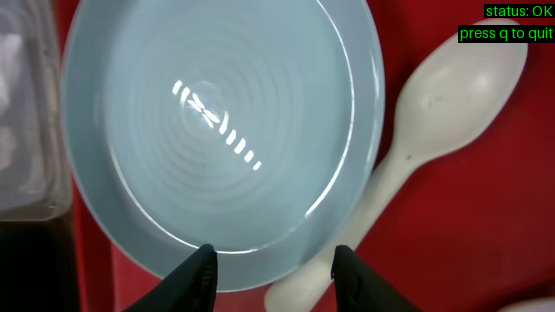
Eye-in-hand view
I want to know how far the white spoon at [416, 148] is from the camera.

11.1 centimeters

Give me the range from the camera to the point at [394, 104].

12.2 centimeters

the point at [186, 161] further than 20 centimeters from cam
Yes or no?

no

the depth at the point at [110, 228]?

16.7 centimeters

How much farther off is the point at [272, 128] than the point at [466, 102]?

4.1 centimeters

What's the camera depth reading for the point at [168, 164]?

16.8 centimeters

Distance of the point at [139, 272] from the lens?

18.5 centimeters

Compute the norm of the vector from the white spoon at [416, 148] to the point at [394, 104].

2.3 centimeters

